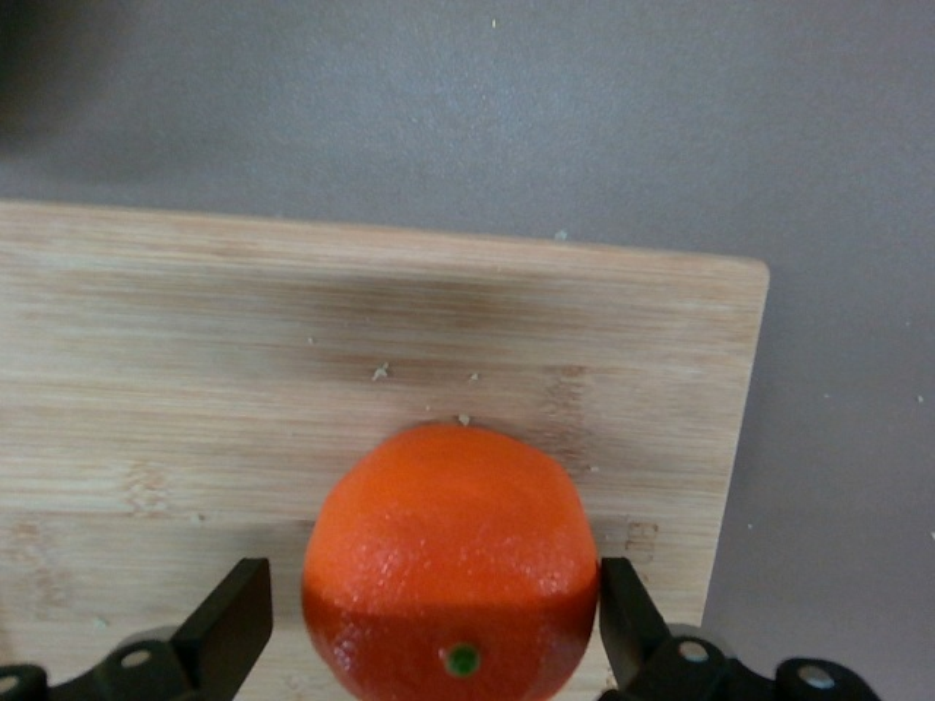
Input: What planar nudge makes the fingers point straight at the orange at (450, 564) in inches?
Output: 0.2 in to the right, 0.8 in up
Input: distance from camera to the orange at (450, 564) in inches?
Output: 4.8 in
